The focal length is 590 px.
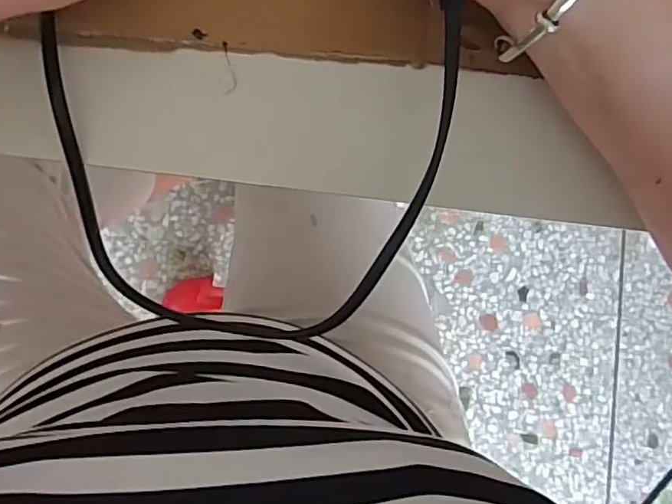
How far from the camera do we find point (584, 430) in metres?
1.083

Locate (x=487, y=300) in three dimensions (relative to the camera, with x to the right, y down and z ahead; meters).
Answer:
(0.268, 0.078, 1.047)

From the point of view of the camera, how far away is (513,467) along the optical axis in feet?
3.525

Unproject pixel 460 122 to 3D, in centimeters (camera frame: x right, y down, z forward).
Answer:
(5.4, -5.8, 24.9)

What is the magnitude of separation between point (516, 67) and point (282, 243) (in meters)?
0.239

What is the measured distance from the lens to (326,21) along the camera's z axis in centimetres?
22.5

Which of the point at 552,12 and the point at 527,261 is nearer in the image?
the point at 552,12

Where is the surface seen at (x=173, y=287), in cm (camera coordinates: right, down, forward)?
(-26.8, 5.2, 100.3)

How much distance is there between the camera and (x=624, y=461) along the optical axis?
1.090 metres

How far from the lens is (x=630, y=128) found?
0.635ft

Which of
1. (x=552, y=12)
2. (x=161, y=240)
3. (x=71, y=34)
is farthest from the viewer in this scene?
(x=161, y=240)

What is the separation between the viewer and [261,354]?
0.321 m

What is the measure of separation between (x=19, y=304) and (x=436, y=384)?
0.315 m

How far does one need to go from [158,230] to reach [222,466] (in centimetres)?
84.6

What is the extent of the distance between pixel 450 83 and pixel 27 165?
0.422 m

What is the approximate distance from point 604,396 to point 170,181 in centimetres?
84.5

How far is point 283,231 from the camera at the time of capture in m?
0.423

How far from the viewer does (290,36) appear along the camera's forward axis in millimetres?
225

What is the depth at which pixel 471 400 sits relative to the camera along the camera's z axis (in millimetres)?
1056

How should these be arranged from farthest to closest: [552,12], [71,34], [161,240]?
[161,240] > [71,34] > [552,12]

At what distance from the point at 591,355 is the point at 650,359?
108mm
